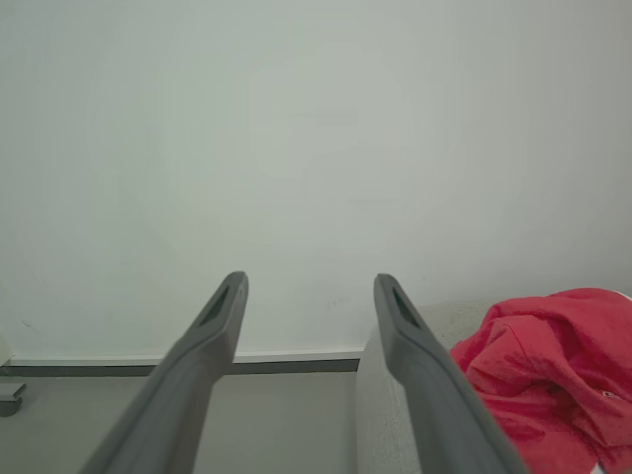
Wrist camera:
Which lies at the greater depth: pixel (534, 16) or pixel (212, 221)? pixel (212, 221)
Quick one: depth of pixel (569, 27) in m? 0.506m
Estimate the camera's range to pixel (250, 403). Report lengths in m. 0.732m
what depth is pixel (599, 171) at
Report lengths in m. 0.577m
